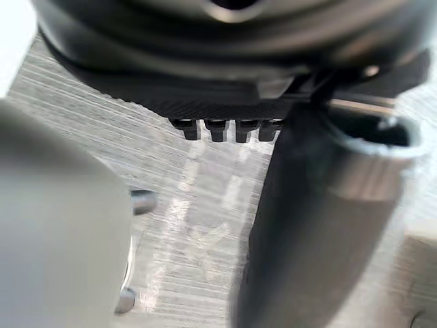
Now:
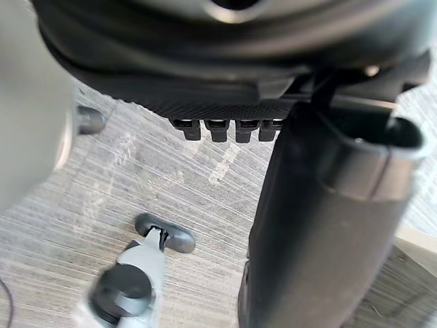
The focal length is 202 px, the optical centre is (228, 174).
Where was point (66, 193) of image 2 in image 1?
[131, 269]
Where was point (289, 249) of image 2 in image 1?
on the gripper
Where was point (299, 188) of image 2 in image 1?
on the gripper
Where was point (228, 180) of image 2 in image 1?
hidden
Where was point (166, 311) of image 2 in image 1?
out of view
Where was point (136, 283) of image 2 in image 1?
out of view
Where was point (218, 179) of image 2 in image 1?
hidden
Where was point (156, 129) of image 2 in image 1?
[197, 192]
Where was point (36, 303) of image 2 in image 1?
out of view
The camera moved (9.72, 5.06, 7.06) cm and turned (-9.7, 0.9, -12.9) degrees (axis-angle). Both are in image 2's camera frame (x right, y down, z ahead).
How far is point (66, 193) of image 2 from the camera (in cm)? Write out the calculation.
Match in image 1: (131, 269)
Lens distortion: small
Corrected for the turn = (131, 269) rotated by (9.7, -0.9, 12.9) degrees = (118, 208)
Parallax in x = 118 - 66 = 52 px
Pixels from centre = 118 - 228 = -110 px
Depth = (focal length · move right - pixels from centre · move ahead) / parallax = (202 · 9.72 - (-110) · 7.06) / 52 = (1963.44 - (-776.6)) / 52 = 2740.04 / 52 = 52.7 cm
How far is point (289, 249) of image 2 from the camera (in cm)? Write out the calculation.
Match in image 1: it moves with the camera, so can't triangulate
Estimated depth ≈ 5.4 cm
